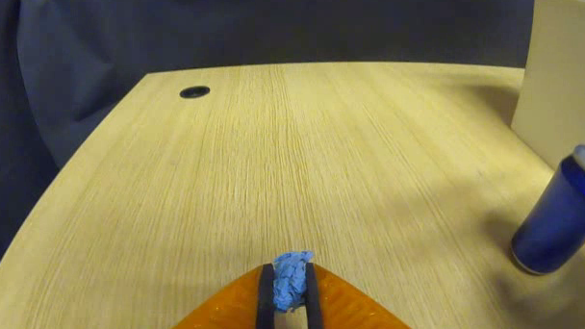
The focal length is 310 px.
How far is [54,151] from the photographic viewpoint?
0.458 meters

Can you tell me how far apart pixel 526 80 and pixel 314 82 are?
35.4 cm

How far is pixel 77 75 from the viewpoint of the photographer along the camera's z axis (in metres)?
0.447

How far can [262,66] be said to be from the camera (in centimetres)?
58.5

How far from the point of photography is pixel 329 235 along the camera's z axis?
243mm

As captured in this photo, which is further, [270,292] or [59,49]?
[59,49]

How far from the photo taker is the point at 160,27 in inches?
19.74

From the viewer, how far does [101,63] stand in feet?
1.566

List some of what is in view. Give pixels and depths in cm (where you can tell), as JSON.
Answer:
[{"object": "blue pop can", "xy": [567, 209]}, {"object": "wooden desktop", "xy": [286, 171], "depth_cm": 31.4}, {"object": "small blue crumpled paper", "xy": [292, 280], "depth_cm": 12.8}]

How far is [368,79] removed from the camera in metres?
0.529

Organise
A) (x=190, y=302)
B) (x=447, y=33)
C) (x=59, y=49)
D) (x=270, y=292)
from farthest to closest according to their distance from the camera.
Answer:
(x=447, y=33)
(x=59, y=49)
(x=190, y=302)
(x=270, y=292)

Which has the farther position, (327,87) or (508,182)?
(327,87)

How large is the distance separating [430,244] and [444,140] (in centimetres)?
18.7

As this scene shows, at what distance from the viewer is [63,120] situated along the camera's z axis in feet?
1.491

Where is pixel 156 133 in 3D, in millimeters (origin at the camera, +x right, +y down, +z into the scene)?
(-179, -44, 374)

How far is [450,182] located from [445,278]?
0.131 meters

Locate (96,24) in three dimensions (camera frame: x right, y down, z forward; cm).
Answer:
(-36.4, -28.6, 42.9)

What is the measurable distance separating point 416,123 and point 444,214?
183mm
